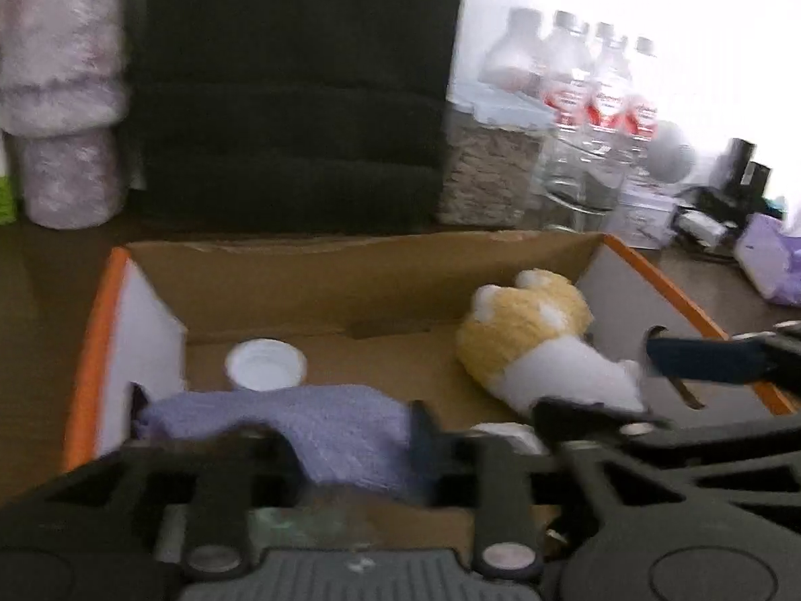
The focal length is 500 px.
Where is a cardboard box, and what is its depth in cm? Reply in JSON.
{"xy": [368, 268], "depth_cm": 30.4}
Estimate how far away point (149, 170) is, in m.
0.391
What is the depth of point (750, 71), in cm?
54.4
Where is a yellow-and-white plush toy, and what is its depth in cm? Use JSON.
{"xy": [536, 342], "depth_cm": 25.7}
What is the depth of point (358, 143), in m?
0.410
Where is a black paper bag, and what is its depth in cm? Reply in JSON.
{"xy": [300, 40], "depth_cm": 35.8}
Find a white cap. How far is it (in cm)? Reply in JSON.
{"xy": [265, 364], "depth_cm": 26.9}
